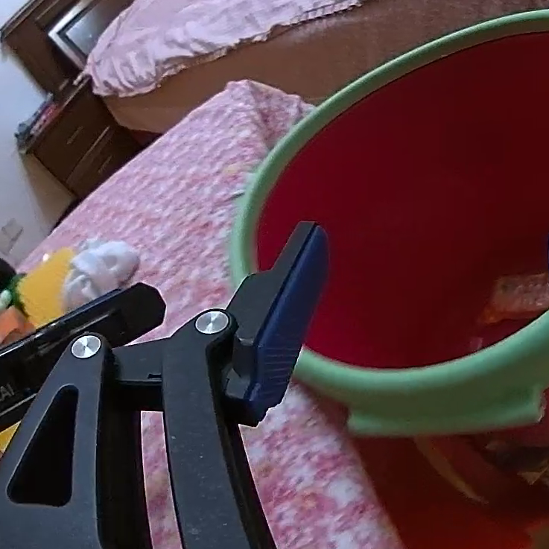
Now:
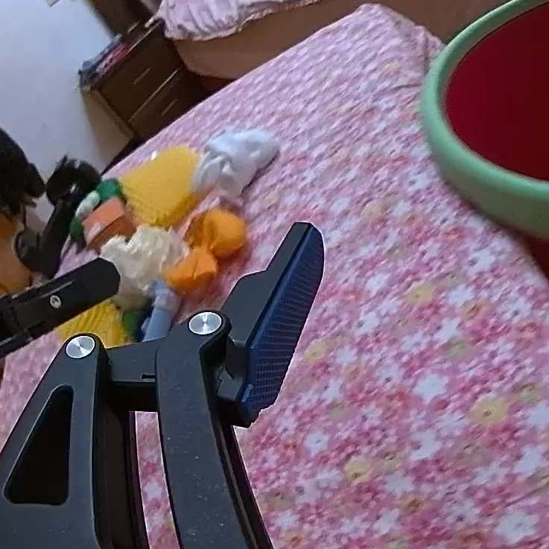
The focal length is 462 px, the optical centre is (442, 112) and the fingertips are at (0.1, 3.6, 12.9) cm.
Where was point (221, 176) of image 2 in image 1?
[82, 297]
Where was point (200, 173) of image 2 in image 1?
[65, 293]
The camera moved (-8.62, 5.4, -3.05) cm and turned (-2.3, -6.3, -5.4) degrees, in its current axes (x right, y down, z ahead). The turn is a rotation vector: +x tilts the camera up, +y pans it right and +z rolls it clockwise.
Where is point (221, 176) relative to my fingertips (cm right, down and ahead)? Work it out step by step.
In image 1: (82, 297)
Lens distortion: too large to triangulate
Depth by eye ≈ 30.4 cm
Right of the camera ≈ -15.9 cm
Down from the camera ≈ 4.7 cm
Offset = (right, down, depth) - fingertips = (-15.9, 4.7, 30.4) - (0.1, 3.6, 12.9) = (-16.0, 1.1, 17.5) cm
Between the fingers? no
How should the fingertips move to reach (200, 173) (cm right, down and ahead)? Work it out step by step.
In image 1: (65, 293)
Lens distortion: too large to triangulate
Depth by eye ≈ 30.1 cm
Right of the camera ≈ -17.6 cm
Down from the camera ≈ 4.4 cm
Offset = (right, down, depth) - fingertips = (-17.6, 4.4, 30.1) - (0.1, 3.6, 12.9) = (-17.7, 0.8, 17.2) cm
Between the fingers? no
